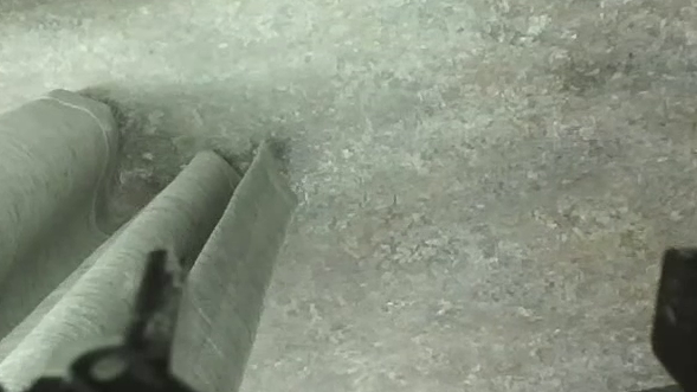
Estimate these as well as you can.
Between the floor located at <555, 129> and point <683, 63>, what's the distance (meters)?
0.19 m.

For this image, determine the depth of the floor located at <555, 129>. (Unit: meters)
1.25 m.

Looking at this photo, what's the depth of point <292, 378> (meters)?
1.32 m.

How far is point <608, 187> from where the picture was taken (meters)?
1.27 m.

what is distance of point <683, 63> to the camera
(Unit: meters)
1.24 m.

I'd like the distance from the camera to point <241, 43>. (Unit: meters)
1.22 m.

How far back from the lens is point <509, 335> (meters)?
1.31 m.

